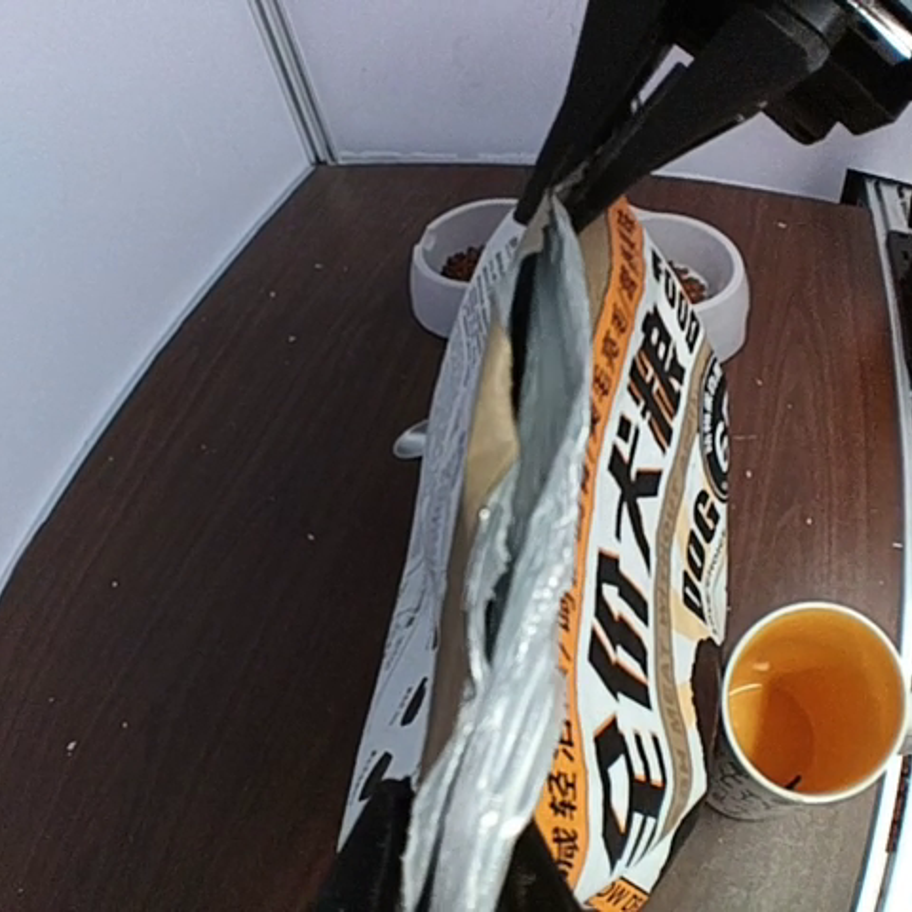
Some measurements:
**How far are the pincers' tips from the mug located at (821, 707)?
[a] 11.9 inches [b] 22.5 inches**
a

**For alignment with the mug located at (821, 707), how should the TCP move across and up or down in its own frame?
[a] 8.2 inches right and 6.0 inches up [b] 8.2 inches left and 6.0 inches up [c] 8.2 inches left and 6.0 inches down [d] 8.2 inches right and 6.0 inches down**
d

